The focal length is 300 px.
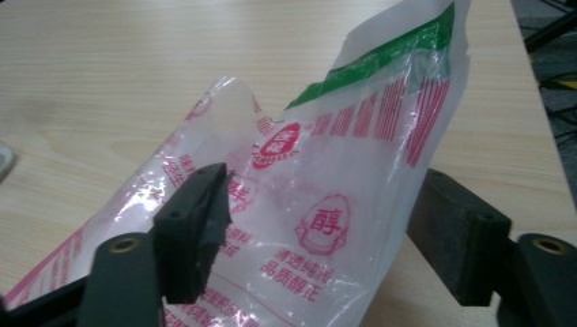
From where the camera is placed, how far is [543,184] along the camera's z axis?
0.14 meters

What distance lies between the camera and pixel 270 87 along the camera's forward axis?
231 mm

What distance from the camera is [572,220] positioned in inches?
5.21

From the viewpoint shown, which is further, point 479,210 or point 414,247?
point 414,247

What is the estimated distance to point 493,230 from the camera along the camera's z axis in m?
0.06

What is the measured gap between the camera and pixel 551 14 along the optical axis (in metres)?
1.53

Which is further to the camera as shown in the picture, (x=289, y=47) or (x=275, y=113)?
(x=289, y=47)

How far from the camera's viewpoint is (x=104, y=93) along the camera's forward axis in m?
0.27

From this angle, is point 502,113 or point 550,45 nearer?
point 502,113

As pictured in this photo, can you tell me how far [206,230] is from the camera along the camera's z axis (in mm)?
77

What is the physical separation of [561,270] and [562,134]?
137.2cm

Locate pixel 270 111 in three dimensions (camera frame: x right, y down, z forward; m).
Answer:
(-0.013, -0.038, 0.214)

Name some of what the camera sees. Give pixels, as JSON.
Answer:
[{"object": "bag", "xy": [340, 184]}]

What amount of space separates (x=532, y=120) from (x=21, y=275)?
0.995ft

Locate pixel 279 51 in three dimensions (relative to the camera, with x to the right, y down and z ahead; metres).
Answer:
(-0.007, -0.100, 0.264)

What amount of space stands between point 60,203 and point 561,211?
0.28 m

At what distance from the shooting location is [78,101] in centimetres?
27.4

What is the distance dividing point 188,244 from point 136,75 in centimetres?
26.9
